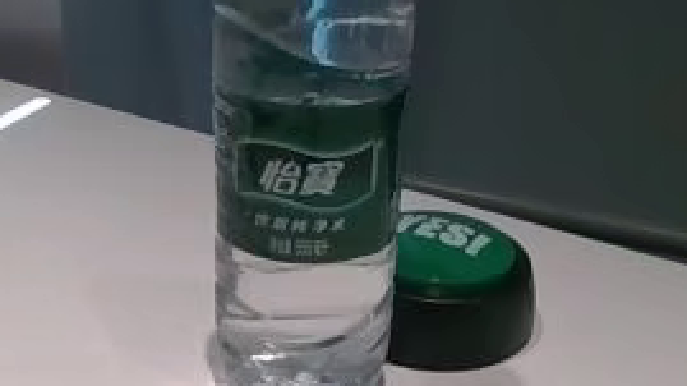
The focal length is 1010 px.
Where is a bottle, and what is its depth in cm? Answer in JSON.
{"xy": [310, 111], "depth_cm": 30.3}
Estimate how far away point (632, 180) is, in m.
0.986
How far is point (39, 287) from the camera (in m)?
0.450
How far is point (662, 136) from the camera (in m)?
0.953
